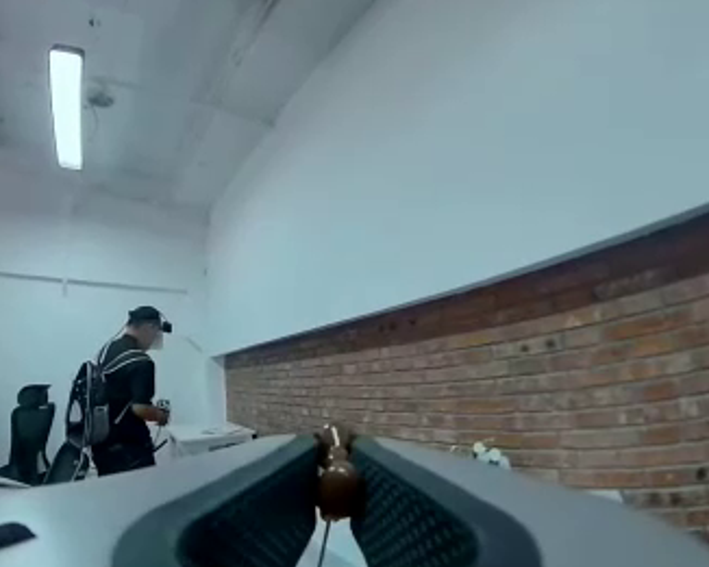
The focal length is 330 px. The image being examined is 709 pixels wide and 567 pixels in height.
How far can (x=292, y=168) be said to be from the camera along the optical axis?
1989 millimetres

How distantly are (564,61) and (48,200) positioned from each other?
160.17 inches

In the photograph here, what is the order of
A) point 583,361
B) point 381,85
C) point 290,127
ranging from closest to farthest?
point 583,361, point 381,85, point 290,127

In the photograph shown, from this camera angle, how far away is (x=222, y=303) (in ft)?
9.294

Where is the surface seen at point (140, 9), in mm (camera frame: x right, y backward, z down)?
(-1189, -1311, -1572)

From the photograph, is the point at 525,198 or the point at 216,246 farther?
the point at 216,246

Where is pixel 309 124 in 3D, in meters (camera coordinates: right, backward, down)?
(-0.264, -1.875, -0.973)

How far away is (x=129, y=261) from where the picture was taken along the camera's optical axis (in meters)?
2.913

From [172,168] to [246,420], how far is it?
2.426 meters

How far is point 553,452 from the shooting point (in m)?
0.856

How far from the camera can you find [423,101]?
46.84 inches

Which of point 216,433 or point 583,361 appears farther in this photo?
point 216,433

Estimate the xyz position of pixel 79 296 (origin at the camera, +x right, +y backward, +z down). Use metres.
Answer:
(-2.622, -2.540, 0.127)

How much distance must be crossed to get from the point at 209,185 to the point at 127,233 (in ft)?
3.379

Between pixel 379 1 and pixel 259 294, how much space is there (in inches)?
76.43

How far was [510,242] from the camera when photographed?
2.984ft

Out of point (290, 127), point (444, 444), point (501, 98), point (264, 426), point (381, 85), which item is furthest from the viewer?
point (264, 426)

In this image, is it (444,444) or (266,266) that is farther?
(266,266)

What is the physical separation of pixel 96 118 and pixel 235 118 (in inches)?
45.33

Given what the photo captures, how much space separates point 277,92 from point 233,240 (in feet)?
4.230

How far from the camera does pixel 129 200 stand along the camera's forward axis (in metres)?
3.025

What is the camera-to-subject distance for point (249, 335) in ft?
7.589

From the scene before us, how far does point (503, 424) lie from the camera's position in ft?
3.273
